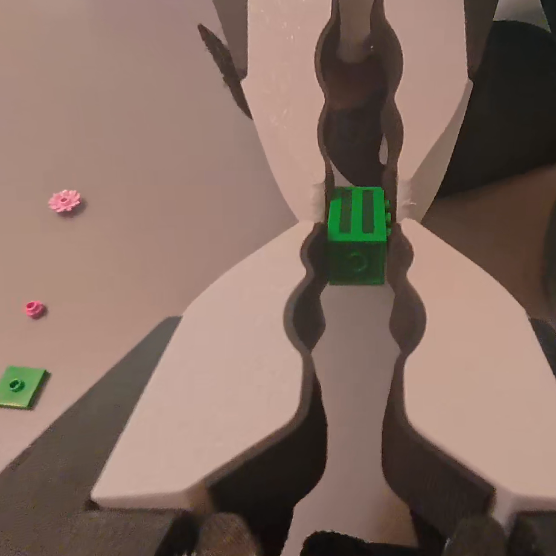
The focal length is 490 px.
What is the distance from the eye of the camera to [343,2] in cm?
17.6

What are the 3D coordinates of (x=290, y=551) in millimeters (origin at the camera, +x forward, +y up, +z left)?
(170, -93, -7)

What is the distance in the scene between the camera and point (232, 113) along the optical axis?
313 millimetres

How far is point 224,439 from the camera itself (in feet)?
0.238

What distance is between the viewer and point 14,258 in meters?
0.263

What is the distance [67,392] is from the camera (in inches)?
8.57

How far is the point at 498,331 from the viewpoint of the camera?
8.5 centimetres

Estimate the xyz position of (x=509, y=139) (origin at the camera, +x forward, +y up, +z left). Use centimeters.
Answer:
(24.4, 7.6, -12.8)

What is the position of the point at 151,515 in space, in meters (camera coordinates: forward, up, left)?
(0.065, -0.029, 0.015)

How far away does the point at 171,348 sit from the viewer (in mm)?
90

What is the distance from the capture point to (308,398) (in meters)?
0.077

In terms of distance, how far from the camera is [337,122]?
0.272 meters
